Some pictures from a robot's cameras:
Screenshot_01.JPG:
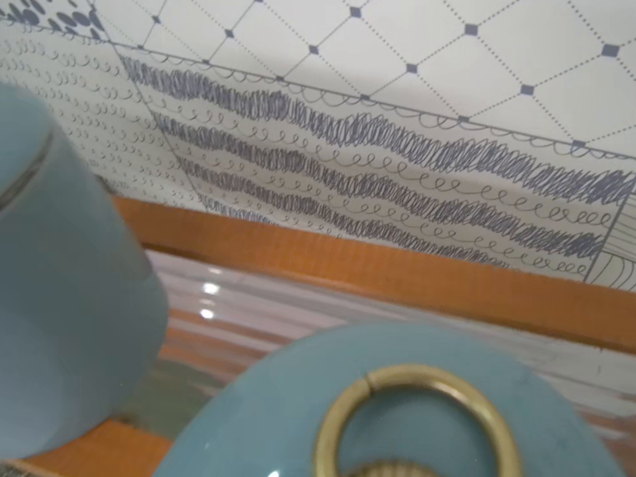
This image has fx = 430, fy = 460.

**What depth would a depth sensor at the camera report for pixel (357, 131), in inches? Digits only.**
12.3

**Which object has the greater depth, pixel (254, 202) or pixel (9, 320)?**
pixel (254, 202)

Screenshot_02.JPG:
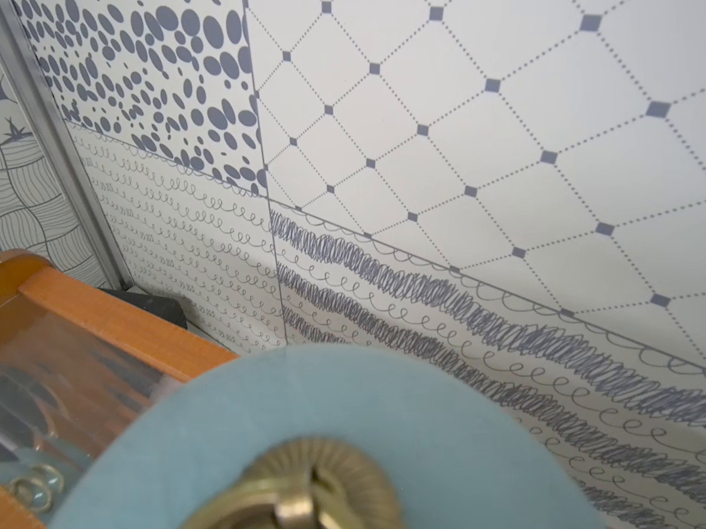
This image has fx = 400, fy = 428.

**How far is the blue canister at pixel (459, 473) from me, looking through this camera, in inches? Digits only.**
2.1

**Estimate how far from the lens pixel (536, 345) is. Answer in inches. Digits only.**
10.7

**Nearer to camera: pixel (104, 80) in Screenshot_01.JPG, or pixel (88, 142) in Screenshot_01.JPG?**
pixel (104, 80) in Screenshot_01.JPG

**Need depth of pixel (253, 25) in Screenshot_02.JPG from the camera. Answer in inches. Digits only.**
10.5

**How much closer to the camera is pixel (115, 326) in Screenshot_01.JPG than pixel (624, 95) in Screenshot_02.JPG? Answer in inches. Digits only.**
1.1

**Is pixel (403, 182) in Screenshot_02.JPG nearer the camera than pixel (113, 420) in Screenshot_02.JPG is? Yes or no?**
No.

